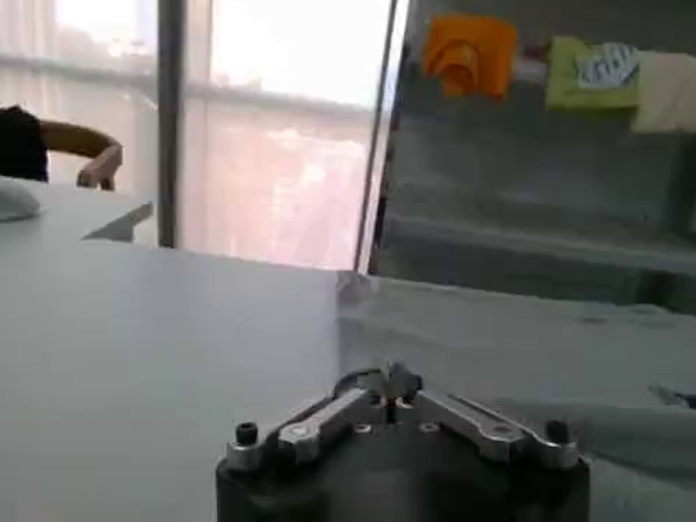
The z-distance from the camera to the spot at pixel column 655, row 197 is 139.1 centimeters.
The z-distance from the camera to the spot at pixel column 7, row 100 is 161.1 centimeters.
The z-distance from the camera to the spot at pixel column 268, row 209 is 166.0 centimeters.
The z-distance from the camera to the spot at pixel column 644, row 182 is 137.6 centimeters.
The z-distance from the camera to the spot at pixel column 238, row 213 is 167.4 centimeters.
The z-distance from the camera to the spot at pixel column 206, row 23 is 148.5 centimeters.
